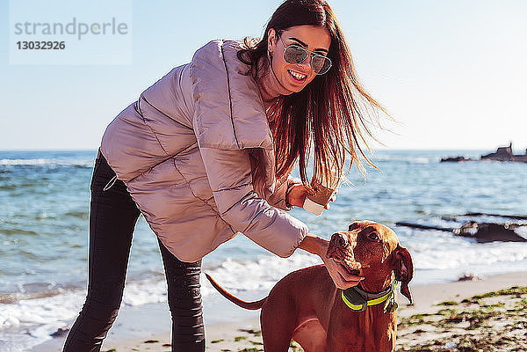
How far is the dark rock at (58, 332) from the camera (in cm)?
491.6
